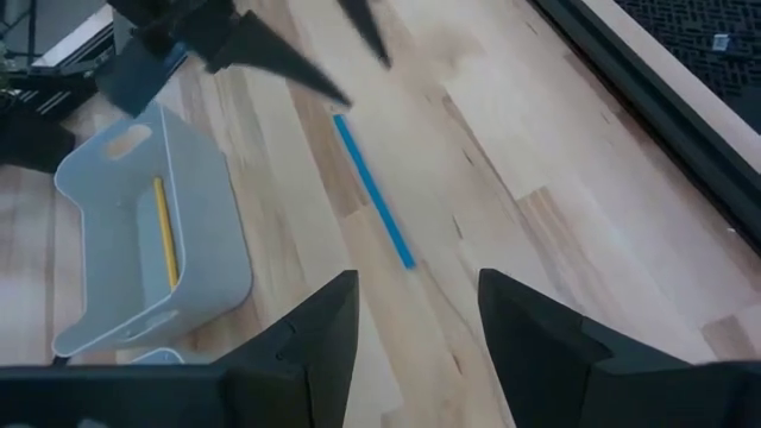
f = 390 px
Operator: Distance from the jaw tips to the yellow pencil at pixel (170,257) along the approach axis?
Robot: Along the gripper's pointing direction, the yellow pencil at pixel (170,257) lies ahead of the fingertips by 0.238 meters.
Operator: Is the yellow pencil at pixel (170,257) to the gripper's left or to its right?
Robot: Aligning the TCP with the yellow pencil at pixel (170,257) requires a shift to the left.
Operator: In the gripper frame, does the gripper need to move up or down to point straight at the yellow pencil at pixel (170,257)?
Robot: For pointing at the yellow pencil at pixel (170,257), the required vertical shift in the gripper's own frame is down.
